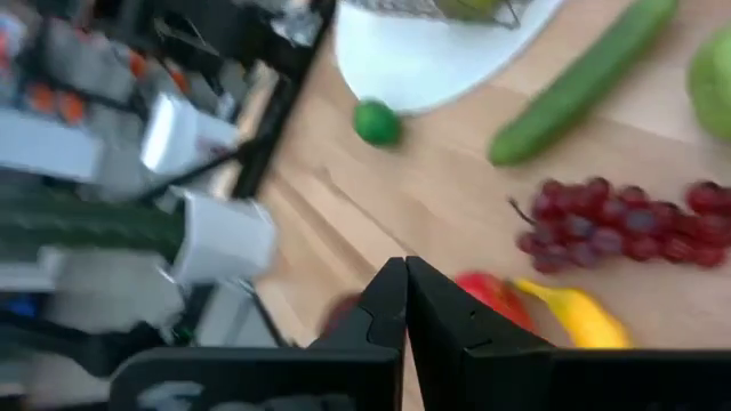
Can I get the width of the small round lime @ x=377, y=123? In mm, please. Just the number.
54
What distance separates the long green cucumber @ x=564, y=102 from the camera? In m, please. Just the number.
0.281
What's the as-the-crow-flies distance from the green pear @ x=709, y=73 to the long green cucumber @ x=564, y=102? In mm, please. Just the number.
86
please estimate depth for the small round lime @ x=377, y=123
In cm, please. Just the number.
41.6
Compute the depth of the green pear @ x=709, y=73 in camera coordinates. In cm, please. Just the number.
20.7
